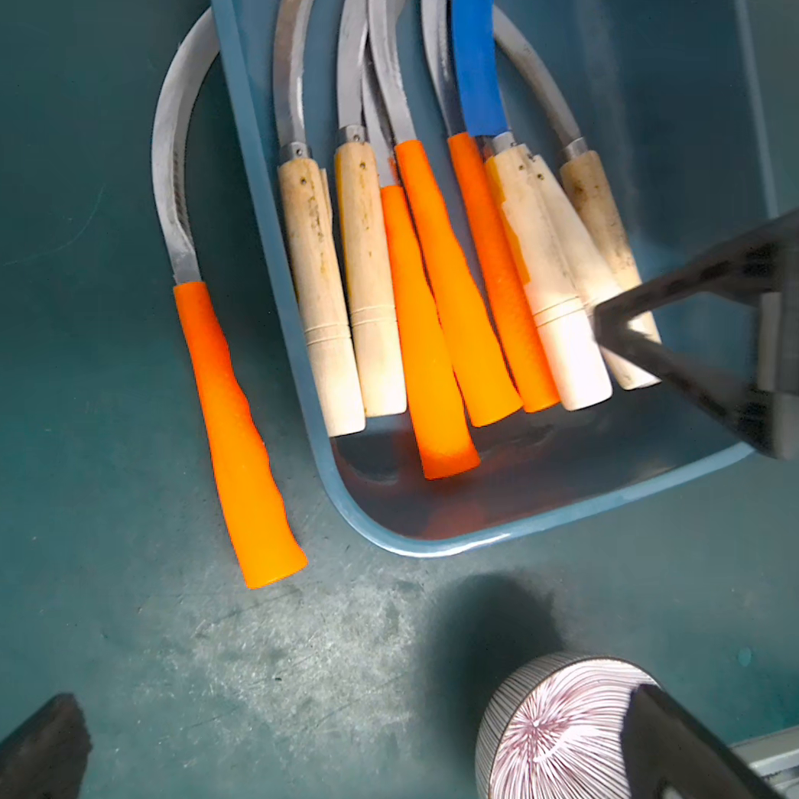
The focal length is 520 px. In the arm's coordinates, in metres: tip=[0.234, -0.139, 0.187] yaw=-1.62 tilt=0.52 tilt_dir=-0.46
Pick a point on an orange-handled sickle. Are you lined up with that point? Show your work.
Orange-handled sickle: pixel (268, 553)
Spot straight below the gripper: (263, 558)
Error right in the image: about 0.002 m
Error up in the image: about 0.002 m
Image right, in the arm's axes = (cos(yaw), sin(yaw)) = (cos(-1.62), sin(-1.62)) = (-0.049, -0.999)
Image up, in the arm's axes = (-sin(yaw), cos(yaw)) = (0.999, -0.049)
Move = error right * image right + error up * image up = 0.002 * (-0.049, -0.999) + 0.002 * (0.999, -0.049) = (0.002, -0.002) m
Target = tip + move = (0.234, -0.139) + (0.002, -0.002) = (0.236, -0.141) m
Length of the move = sqrt(0.002^2 + (-0.002)^2) = 0.003 m
Lined up (within 0.02 m)? 0.003 < 0.02, so yes
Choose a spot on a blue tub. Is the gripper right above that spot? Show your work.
Blue tub: pixel (645, 60)
Spot straight below the gripper: (263, 558)
Error right in the image: about 0.199 m
Error up in the image: about 0.241 m
Image right, in the arm's axes = (cos(yaw), sin(yaw)) = (cos(-1.62), sin(-1.62)) = (-0.049, -0.999)
Image up, in the arm's axes = (-sin(yaw), cos(yaw)) = (0.999, -0.049)
Move = error right * image right + error up * image up = 0.199 * (-0.049, -0.999) + 0.241 * (0.999, -0.049) = (0.231, -0.211) m
Target = tip + move = (0.234, -0.139) + (0.231, -0.211) = (0.465, -0.350) m
Length of the move = sqrt(0.231^2 + (-0.211)^2) = 0.313 m
Lined up (within 0.02 m)? 0.313 >= 0.02, so no
